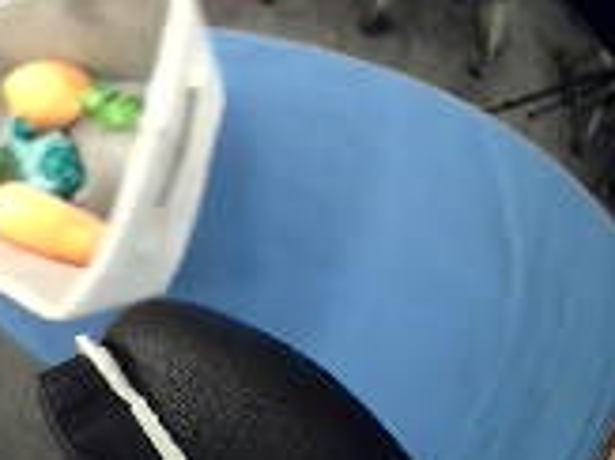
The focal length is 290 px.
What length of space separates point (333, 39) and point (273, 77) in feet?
3.366

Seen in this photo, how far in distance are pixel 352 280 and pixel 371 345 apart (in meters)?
0.070

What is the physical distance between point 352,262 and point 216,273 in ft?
0.454

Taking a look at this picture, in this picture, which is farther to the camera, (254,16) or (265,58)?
(254,16)

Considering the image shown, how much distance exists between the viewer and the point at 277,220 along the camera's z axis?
1.030 ft

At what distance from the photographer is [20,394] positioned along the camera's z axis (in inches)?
36.87

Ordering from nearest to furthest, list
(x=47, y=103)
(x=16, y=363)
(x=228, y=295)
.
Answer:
(x=47, y=103) < (x=228, y=295) < (x=16, y=363)

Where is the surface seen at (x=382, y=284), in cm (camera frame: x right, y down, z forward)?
(7.9, 5.4, 32.4)

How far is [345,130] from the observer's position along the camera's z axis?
0.327m

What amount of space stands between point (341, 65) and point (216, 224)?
23.0 centimetres

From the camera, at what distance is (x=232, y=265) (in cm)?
30.7

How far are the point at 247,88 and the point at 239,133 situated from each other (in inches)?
2.24

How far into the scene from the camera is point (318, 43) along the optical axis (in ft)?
3.732

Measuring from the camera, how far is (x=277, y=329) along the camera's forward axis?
1.016 feet

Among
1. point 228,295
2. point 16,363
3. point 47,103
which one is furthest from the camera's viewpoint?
point 16,363

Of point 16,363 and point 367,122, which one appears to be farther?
point 16,363

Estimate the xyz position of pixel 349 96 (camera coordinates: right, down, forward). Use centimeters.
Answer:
(5.6, -14.2, 33.0)

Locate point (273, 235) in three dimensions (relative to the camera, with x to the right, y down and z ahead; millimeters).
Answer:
(-34, 6, 313)

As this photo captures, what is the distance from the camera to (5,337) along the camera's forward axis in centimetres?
93.3

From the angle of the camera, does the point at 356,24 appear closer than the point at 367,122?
No

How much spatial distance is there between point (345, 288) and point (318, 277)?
0.096 feet

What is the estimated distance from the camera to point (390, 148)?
332mm

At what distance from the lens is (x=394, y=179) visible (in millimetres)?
331
